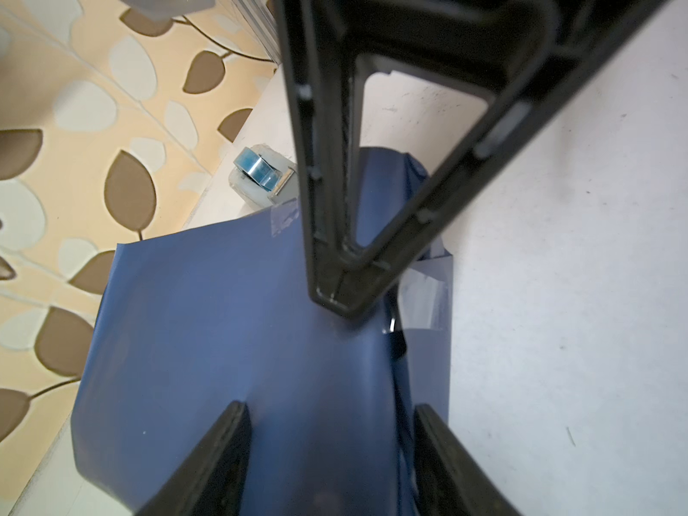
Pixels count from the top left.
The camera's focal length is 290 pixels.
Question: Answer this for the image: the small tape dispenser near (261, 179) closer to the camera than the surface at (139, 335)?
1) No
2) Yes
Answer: 1) No

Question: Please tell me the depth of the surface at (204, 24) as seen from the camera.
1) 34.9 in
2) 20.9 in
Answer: 2) 20.9 in

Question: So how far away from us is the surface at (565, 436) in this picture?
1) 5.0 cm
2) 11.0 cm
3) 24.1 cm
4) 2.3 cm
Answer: 2) 11.0 cm

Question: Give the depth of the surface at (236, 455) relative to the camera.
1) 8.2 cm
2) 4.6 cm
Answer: 1) 8.2 cm

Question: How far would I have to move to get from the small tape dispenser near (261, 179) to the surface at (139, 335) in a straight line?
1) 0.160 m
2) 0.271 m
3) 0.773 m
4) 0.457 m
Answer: 1) 0.160 m

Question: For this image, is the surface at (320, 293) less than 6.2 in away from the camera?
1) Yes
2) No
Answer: 1) Yes

